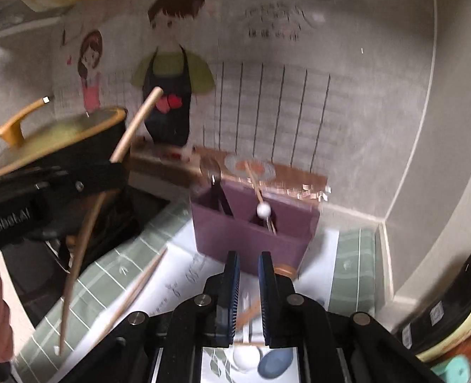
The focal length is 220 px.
Length of the straight line joining the wooden spoon seen at 284,268 and the loose chopstick seen at 134,294 in cm? Round it. Format: JSON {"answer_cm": 23}
70 cm: is the loose chopstick seen at 134,294 farther than that from the camera? Format: JSON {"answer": false}
What depth does the camera see the wooden spoon seen at 284,268 at in cm? Round it. Format: JSON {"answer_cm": 30}
How far is the white-tipped stick seen at 264,210 from where the picture was taken in cm? Round it. Format: JSON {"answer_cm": 32}
Based on this photo, what's the distance between the white spoon seen at 245,357 and the blue spoon seen at 275,365 in cm? Round it. Format: JSON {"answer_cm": 4}
is the blue spoon seen at 275,365 nearer to camera compared to the spot at 106,90
Format: JSON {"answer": true}
